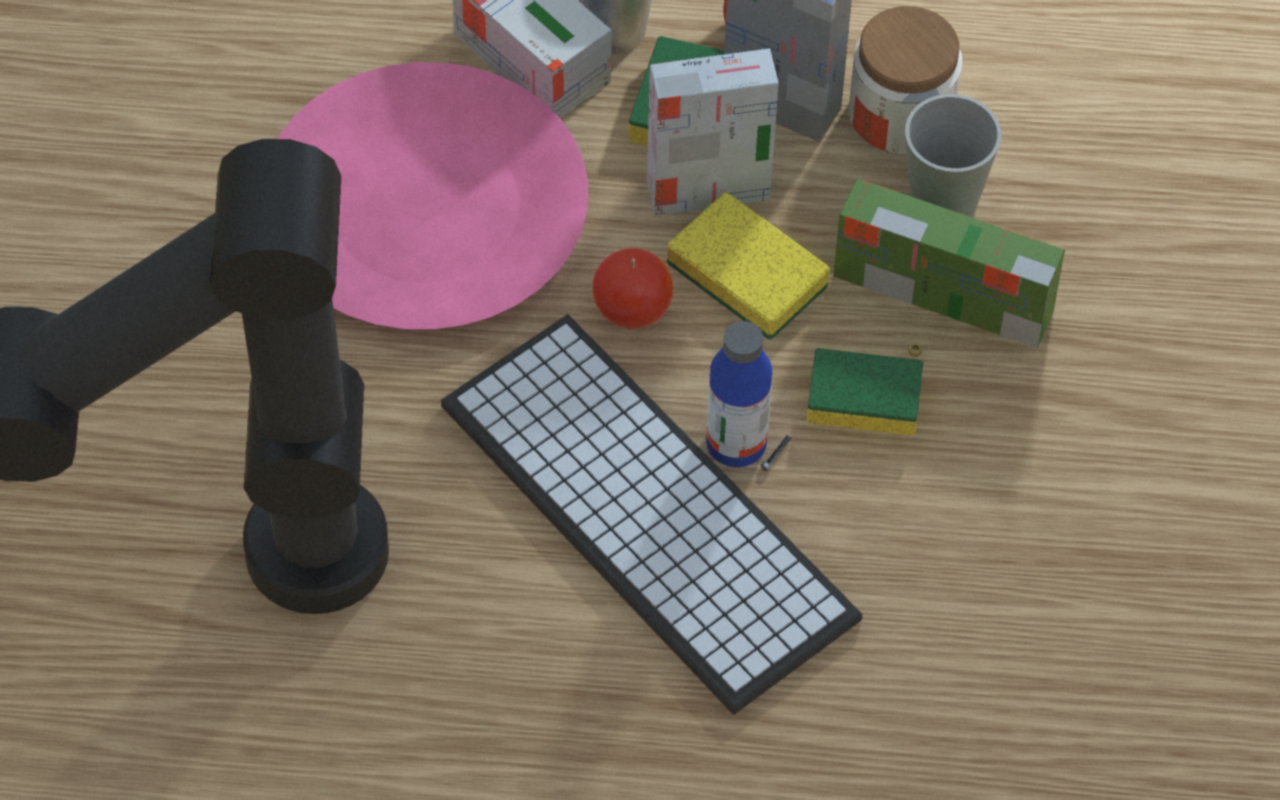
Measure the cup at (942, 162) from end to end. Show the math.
Actual size ≈ 9.1 cm
Edge pixels: (929, 202), (965, 96)
Size in pixels = √((965 - 929)² + (202 - 96)²) = 112 px
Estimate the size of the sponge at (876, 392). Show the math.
Actual size ≈ 8.7 cm
Edge pixels: (810, 385), (919, 398)
Size in pixels = √((919 - 810)² + (398 - 385)²) = 110 px
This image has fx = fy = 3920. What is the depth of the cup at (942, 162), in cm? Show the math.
Depth = focal length × actual size / size in pixels = 3920 × 9.1 / 112 = 318.5 cm
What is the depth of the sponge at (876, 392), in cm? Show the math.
Depth = focal length × actual size / size in pixels = 3920 × 8.7 / 110 = 310.0 cm
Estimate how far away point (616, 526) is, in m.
3.05
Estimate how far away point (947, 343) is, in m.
3.16
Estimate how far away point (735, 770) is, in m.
2.95
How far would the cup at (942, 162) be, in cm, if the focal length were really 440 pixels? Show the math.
Depth = focal length × actual size / size in pixels = 440 × 9.1 / 112 = 35.8 cm
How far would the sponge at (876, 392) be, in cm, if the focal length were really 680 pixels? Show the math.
Depth = focal length × actual size / size in pixels = 680 × 8.7 / 110 = 53.8 cm
